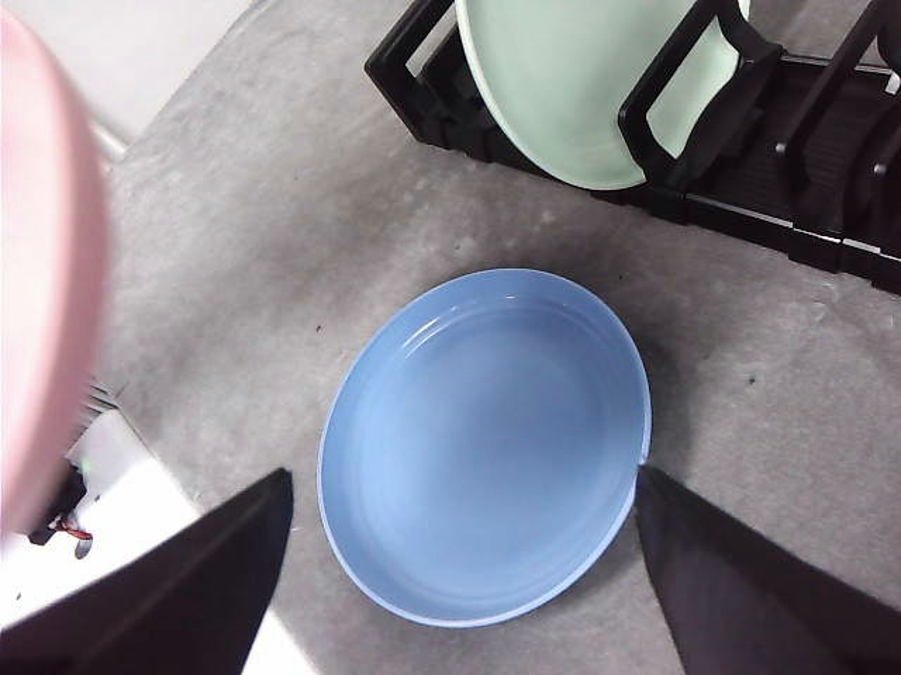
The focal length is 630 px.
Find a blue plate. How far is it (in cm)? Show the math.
Pixel: (486, 443)
Edge pixels: (392, 611), (578, 285)
Size in pixels = √((578 − 392)² + (611 − 285)²) = 375 px
Real size ≈ 19.6 cm
Distance from the camera = focal length × real size ÷ size in pixels = 630 × 19.6 ÷ 375 = 32.9 cm
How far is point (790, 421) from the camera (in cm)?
29.3
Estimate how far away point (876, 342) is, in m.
0.29
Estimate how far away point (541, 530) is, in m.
0.32
